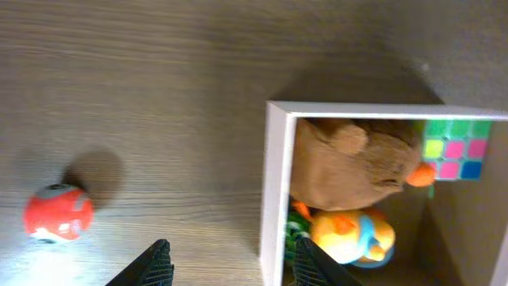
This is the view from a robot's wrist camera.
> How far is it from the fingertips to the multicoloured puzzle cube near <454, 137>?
~9.5 in
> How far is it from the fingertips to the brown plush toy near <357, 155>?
~6.3 in
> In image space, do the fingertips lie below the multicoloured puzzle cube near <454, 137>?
yes
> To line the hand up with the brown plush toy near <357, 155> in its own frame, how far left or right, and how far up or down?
3.8 in right; 1.0 in down
